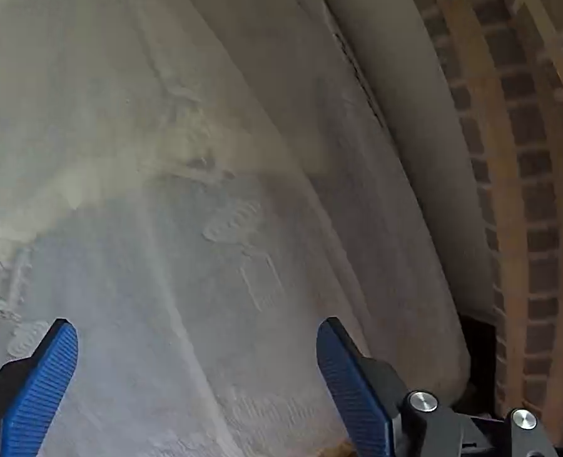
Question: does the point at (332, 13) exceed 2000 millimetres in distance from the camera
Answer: no

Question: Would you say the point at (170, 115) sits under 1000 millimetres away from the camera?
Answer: yes

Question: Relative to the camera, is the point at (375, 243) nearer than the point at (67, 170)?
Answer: no

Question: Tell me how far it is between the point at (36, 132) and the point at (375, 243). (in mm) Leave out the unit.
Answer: 592

